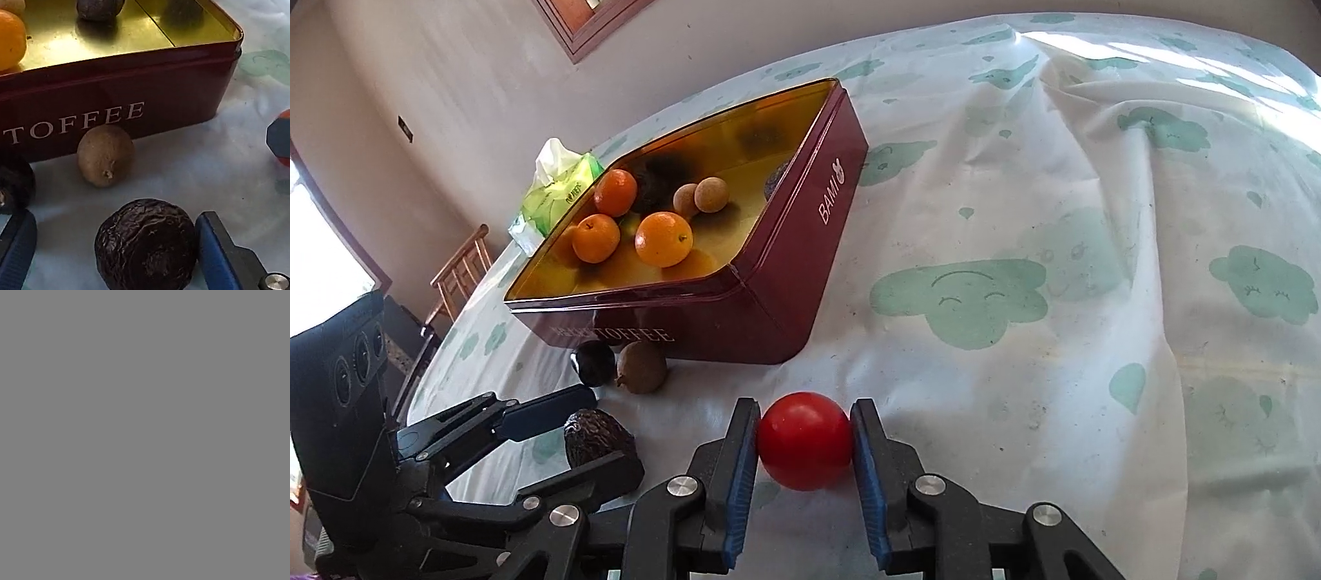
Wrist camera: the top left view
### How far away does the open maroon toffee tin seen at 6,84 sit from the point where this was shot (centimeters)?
Approximately 10.7 centimeters.

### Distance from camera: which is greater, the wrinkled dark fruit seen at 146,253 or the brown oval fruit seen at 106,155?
The brown oval fruit is the more distant one.

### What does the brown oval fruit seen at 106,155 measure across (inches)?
Probably around 0.9 inches.

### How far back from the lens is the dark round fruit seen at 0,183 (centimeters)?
I'd say 11.5 centimeters.

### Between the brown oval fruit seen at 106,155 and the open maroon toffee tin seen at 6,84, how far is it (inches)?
The distance is about 1.8 inches.

